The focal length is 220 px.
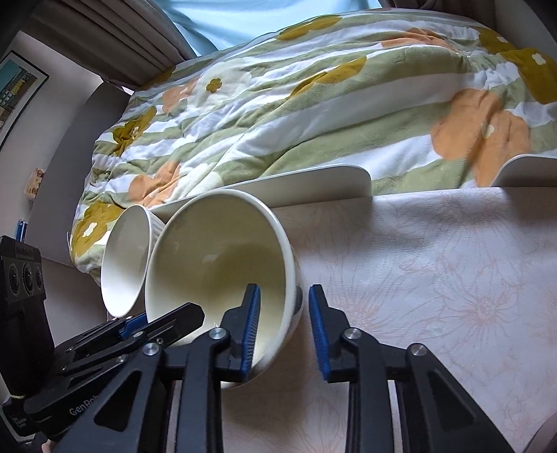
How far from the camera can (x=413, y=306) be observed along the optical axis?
109 mm

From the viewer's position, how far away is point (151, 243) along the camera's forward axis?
5.96 inches

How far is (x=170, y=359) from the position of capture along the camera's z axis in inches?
2.58

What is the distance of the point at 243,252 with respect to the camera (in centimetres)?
16.0

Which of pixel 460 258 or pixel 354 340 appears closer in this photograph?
pixel 354 340

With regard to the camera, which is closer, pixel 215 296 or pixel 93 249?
pixel 215 296

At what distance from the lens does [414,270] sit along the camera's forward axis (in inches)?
4.55

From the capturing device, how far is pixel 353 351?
0.067m

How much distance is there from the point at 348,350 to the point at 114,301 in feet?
0.730

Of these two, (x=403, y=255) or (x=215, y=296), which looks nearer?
(x=403, y=255)

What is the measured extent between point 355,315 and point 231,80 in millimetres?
781

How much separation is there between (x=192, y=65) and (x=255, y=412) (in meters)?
1.342

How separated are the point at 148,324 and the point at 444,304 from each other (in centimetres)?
17.8

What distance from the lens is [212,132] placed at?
0.594 metres

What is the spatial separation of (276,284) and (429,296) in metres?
0.102

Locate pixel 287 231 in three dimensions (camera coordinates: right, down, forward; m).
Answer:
(0.007, 0.004, 0.161)

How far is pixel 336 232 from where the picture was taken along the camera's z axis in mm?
145

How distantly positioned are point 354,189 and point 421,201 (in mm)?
47

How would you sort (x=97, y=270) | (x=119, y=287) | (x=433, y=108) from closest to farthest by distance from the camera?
(x=119, y=287)
(x=433, y=108)
(x=97, y=270)

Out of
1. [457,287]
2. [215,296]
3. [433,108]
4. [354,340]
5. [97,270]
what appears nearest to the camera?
[354,340]

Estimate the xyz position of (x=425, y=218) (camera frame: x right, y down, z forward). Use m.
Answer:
(0.094, -0.006, 0.120)

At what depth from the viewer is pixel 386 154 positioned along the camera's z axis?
1.112 feet

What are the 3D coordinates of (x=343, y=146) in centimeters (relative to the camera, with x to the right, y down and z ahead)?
(11.7, -14.5, 37.0)
